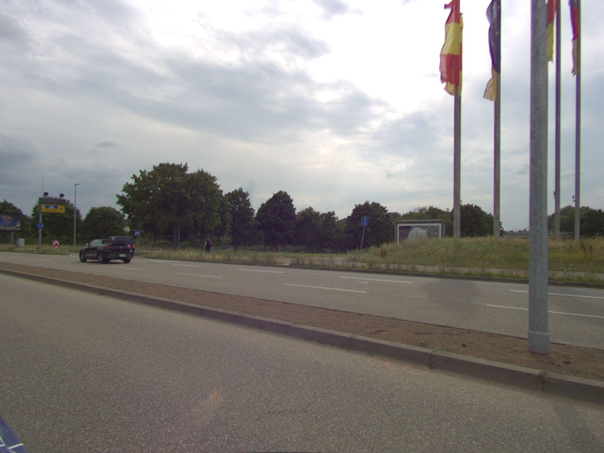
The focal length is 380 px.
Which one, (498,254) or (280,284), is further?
(498,254)

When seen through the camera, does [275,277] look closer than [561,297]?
No

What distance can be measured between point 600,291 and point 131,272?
725 inches

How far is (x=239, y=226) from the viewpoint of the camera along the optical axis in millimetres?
72323

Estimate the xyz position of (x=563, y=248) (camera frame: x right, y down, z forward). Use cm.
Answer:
(1480, 121, 2220)

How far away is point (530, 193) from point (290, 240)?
75364mm

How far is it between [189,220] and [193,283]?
38657 millimetres

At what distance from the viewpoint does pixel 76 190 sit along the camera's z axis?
48495 mm

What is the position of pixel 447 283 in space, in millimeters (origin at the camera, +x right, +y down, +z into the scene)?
(5337, 2037, 14180)

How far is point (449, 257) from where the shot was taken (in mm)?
24735

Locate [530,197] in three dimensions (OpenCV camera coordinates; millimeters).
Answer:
(2478, -306, 4230)

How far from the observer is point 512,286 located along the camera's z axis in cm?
1323

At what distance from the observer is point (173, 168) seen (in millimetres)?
53300

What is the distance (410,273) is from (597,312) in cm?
925

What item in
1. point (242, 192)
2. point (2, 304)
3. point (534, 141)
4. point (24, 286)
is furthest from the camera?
point (242, 192)

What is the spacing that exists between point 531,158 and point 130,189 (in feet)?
168

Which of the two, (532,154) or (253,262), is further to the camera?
(253,262)

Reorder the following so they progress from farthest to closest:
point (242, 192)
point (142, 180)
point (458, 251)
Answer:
point (242, 192) > point (142, 180) > point (458, 251)

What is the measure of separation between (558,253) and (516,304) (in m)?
14.1

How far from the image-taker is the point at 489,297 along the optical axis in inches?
392

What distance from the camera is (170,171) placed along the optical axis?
52.5 metres

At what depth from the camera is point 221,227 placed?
61.7m

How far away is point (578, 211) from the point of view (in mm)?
27503
